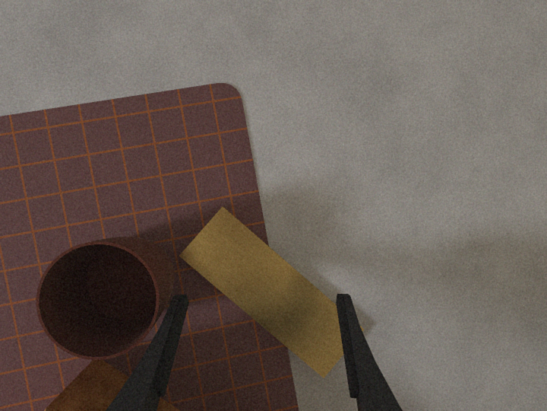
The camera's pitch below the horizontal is 85°.
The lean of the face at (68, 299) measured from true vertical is 3°.
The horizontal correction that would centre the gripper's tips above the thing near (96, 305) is 6 cm.
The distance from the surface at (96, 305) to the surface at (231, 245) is 6 cm.
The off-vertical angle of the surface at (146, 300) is 90°.
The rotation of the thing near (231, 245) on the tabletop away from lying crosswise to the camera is 41°.
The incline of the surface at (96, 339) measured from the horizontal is 89°.
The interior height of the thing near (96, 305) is 3 cm.
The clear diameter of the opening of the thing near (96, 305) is 4 cm.
